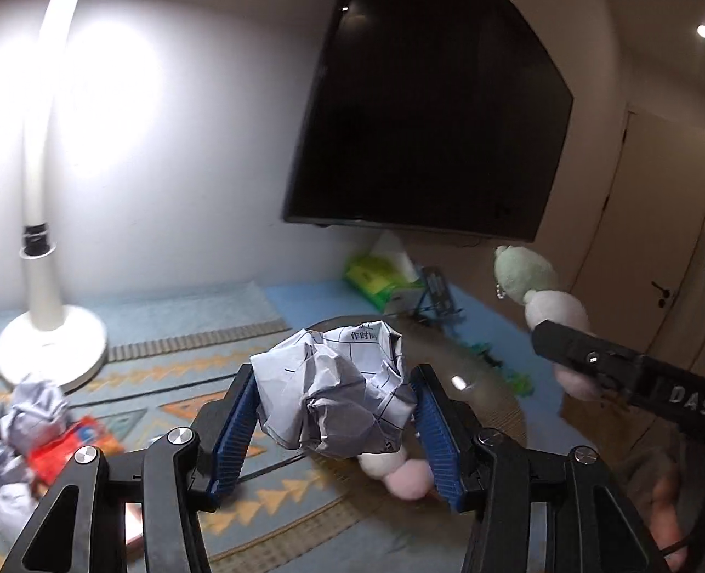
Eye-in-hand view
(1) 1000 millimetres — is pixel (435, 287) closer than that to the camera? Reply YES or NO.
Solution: YES.
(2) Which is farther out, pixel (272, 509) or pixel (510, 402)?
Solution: Pixel (510, 402).
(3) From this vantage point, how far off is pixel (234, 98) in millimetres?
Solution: 381 millimetres.
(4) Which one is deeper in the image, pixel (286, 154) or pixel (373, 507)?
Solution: Pixel (286, 154).
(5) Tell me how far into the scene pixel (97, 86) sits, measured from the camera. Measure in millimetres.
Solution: 256 millimetres.
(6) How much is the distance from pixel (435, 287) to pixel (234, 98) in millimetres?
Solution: 440 millimetres.
